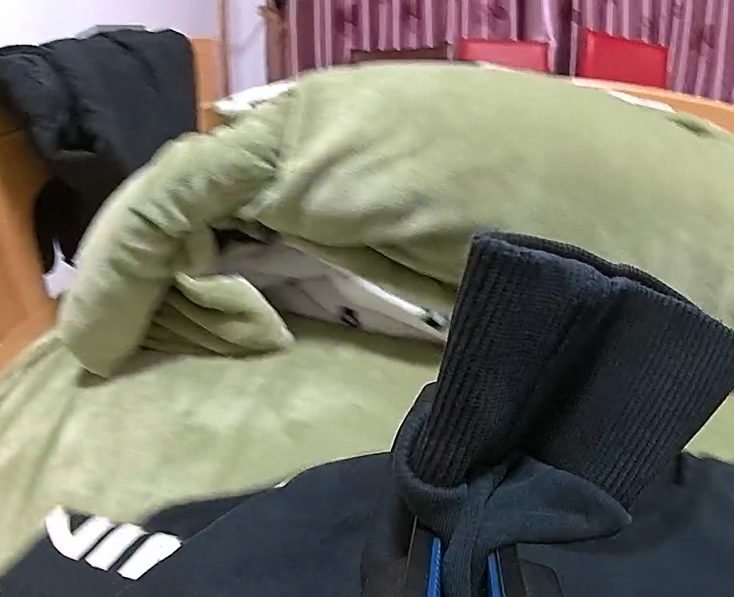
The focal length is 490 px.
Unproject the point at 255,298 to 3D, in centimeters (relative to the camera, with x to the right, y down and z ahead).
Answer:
(-11.0, -0.2, 47.9)

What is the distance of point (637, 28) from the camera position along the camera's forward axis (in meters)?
1.600

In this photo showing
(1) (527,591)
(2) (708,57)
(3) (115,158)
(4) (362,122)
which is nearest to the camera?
(1) (527,591)

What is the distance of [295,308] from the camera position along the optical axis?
1.801ft

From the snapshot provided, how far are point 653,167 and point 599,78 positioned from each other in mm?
1571

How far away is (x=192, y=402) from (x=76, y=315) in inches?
6.10

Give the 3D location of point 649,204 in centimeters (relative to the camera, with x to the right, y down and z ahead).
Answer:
(21.3, -8.3, 33.4)

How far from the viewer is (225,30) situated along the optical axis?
1715 mm

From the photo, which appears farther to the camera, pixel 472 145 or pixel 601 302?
pixel 472 145

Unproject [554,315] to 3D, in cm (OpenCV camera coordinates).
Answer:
(3.3, 0.2, 8.4)

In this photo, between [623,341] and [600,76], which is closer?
[623,341]

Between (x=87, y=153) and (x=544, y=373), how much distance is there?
542 millimetres

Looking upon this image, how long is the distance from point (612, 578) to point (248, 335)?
1.271ft

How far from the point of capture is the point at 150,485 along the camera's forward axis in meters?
0.338

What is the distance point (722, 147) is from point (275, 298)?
0.510 m

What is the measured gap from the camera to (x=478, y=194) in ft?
1.183

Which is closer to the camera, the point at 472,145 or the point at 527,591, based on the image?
the point at 527,591

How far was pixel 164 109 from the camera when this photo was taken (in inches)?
24.73

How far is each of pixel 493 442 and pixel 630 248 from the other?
11.87 inches

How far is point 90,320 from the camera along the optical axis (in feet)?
1.428

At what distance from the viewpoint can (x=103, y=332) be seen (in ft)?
1.478

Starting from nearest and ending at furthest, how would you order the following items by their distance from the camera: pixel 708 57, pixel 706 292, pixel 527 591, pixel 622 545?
pixel 527 591 < pixel 622 545 < pixel 706 292 < pixel 708 57

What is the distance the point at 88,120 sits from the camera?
1.531 feet
